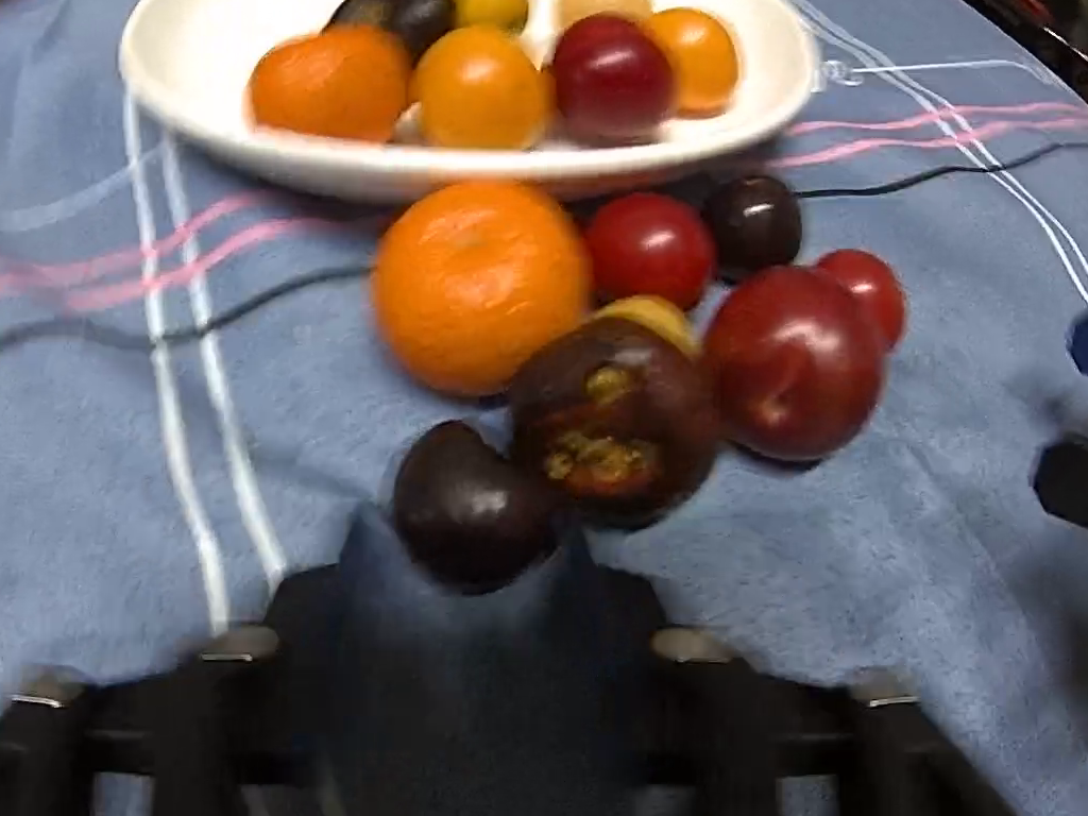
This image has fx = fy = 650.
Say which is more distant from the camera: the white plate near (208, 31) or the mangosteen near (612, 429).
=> The white plate.
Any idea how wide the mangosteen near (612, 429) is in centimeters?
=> 3.5 cm.
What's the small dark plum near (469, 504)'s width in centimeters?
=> 3.0 cm.
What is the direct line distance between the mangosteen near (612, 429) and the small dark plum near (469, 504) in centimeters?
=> 2.7 cm.
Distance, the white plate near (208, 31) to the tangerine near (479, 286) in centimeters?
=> 18.2 cm.
